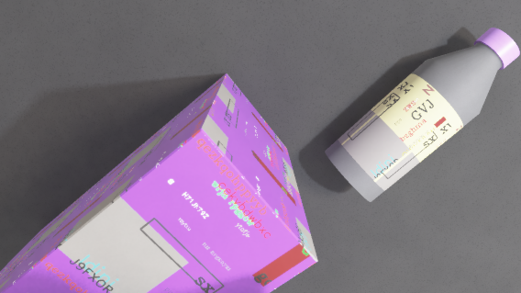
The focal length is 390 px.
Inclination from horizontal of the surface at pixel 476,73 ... 31°
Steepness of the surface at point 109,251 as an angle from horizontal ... 0°
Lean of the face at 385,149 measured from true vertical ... 71°
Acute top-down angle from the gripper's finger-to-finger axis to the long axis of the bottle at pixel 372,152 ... 44°
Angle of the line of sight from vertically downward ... 18°
